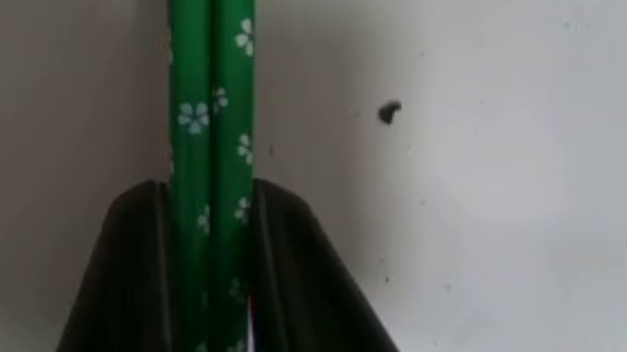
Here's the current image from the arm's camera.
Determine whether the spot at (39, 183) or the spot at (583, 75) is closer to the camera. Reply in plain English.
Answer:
The spot at (39, 183) is closer to the camera.
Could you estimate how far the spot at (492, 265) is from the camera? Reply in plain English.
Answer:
Approximately 159 mm.
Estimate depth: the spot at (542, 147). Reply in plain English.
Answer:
About 160 mm.
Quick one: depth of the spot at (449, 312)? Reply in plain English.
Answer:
The depth is 157 mm.
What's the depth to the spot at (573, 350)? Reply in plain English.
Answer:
Somewhere near 167 mm.
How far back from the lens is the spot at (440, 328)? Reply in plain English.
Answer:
Roughly 157 mm.
